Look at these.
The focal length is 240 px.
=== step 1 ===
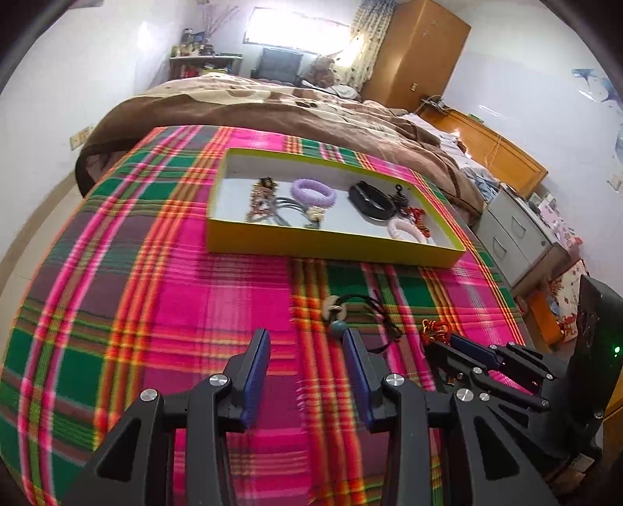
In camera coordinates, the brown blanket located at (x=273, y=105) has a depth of 71.8 centimetres.
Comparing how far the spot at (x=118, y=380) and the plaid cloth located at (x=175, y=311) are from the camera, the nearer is the spot at (x=118, y=380).
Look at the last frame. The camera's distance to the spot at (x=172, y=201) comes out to 20.8 centimetres.
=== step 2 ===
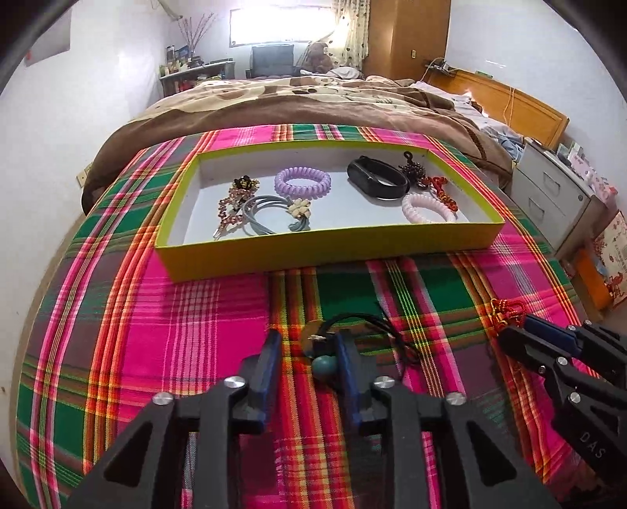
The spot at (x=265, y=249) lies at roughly 13.9 centimetres from the camera.
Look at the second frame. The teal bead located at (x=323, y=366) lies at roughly 11.0 centimetres from the camera.
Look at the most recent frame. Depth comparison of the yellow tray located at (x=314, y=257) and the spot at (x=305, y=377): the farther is the yellow tray located at (x=314, y=257).
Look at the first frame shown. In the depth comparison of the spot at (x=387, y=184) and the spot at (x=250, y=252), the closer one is the spot at (x=250, y=252).
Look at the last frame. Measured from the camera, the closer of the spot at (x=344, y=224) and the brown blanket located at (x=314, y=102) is the spot at (x=344, y=224).
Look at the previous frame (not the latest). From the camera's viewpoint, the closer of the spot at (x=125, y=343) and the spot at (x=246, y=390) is the spot at (x=246, y=390).
